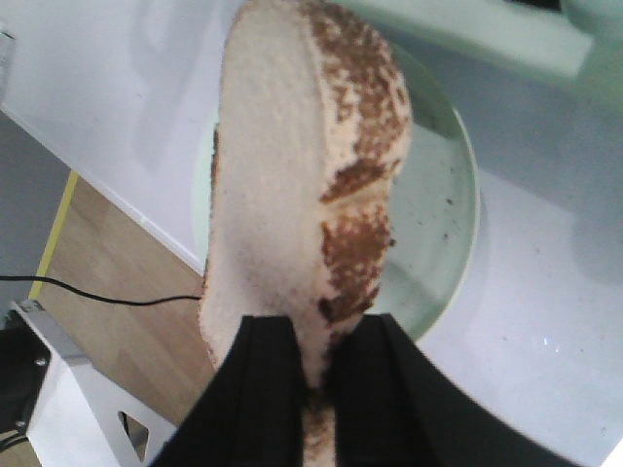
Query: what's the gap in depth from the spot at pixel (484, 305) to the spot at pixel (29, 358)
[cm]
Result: 18.6 centimeters
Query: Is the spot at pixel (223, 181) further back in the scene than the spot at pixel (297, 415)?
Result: Yes
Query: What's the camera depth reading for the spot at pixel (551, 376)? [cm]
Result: 22.7 centimeters
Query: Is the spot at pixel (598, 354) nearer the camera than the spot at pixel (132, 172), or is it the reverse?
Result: The spot at pixel (598, 354)
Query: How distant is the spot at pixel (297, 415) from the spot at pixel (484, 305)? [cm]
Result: 18.0 centimeters
